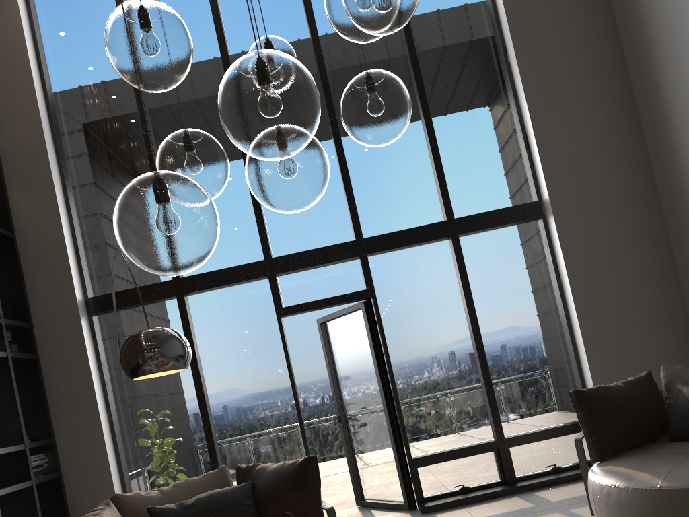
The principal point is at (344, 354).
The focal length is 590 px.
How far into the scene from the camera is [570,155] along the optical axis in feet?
17.2

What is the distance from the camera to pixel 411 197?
5512 millimetres

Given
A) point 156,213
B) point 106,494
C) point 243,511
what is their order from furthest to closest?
point 106,494, point 243,511, point 156,213

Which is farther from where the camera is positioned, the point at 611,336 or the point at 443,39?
the point at 443,39

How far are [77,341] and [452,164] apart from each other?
377cm

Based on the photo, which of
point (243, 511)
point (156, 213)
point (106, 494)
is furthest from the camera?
point (106, 494)

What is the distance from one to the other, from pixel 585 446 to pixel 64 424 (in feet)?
15.3

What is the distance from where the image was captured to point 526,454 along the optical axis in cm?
538

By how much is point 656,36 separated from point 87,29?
16.6 feet

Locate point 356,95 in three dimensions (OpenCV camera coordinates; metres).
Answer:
(0.04, -0.81, 1.85)

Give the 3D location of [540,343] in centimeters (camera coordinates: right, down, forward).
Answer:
(182, -10, 545)

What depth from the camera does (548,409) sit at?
5425 millimetres

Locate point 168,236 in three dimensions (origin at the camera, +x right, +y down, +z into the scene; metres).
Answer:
(-0.38, -0.25, 1.27)

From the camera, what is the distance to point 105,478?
5.13m

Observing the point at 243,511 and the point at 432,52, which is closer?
the point at 243,511

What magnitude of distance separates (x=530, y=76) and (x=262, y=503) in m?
4.38

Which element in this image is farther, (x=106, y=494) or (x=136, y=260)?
(x=106, y=494)

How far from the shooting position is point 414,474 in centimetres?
529

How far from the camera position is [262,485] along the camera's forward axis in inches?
144

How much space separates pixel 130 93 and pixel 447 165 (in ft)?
10.1

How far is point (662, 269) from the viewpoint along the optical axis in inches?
205

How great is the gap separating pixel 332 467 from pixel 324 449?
31.2 inches

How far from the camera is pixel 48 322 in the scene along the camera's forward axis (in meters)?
5.19
